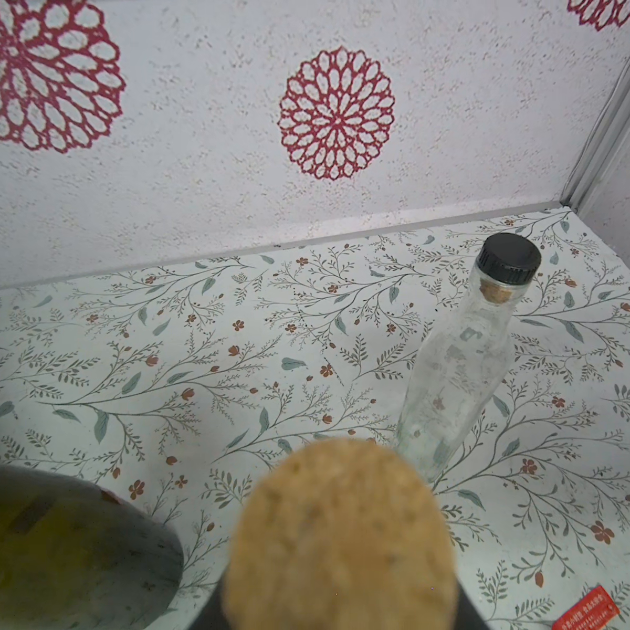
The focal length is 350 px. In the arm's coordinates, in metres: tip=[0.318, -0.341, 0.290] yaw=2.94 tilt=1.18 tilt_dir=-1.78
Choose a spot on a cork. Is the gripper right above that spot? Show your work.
Cork: at (297, 576)
Going straight down, the gripper lands at: (337, 594)
Offset right in the image ~ -0.008 m
Offset up in the image ~ -0.017 m (measured parallel to the ground, though from here the point appears above the landing spot)
Image right, in the arm's axes = (cos(yaw), sin(yaw)) = (cos(2.94), sin(2.94)) = (-0.980, 0.200)
Image up, in the arm's axes = (-sin(yaw), cos(yaw)) = (-0.200, -0.980)
Move = offset right * image right + offset up * image up = -0.008 * (-0.980, 0.200) + (-0.017) * (-0.200, -0.980) = (0.011, 0.015) m
Target = tip + move = (0.318, -0.341) + (0.011, 0.015) = (0.329, -0.326) m
Length of the move = sqrt(0.011**2 + 0.015**2) = 0.019 m
Lined up (within 0.02 m)? 0.019 < 0.02, so yes
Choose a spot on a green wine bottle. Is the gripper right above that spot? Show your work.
Green wine bottle: at (20, 547)
Going straight down, the gripper lands at: (337, 594)
Offset right in the image ~ -0.156 m
Offset up in the image ~ 0.007 m
Image right, in the arm's axes = (cos(yaw), sin(yaw)) = (cos(2.94), sin(2.94)) = (-0.980, 0.200)
Image up, in the arm's axes = (-sin(yaw), cos(yaw)) = (-0.200, -0.980)
Move = offset right * image right + offset up * image up = -0.156 * (-0.980, 0.200) + 0.007 * (-0.200, -0.980) = (0.151, -0.038) m
Target = tip + move = (0.318, -0.341) + (0.151, -0.038) = (0.469, -0.379) m
Length of the move = sqrt(0.151**2 + (-0.038)**2) = 0.156 m
Lined up (within 0.02 m)? 0.156 >= 0.02, so no
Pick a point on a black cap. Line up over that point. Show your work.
Black cap: at (510, 256)
Going straight down, the gripper lands at: (337, 594)
Offset right in the image ~ 0.093 m
Offset up in the image ~ 0.120 m
Image right, in the arm's axes = (cos(yaw), sin(yaw)) = (cos(2.94), sin(2.94)) = (-0.980, 0.200)
Image up, in the arm's axes = (-sin(yaw), cos(yaw)) = (-0.200, -0.980)
Move = offset right * image right + offset up * image up = 0.093 * (-0.980, 0.200) + 0.120 * (-0.200, -0.980) = (-0.115, -0.099) m
Target = tip + move = (0.318, -0.341) + (-0.115, -0.099) = (0.203, -0.440) m
Length of the move = sqrt((-0.115)**2 + (-0.099)**2) = 0.152 m
Lined up already (within 0.02 m)? 0.152 >= 0.02, so no
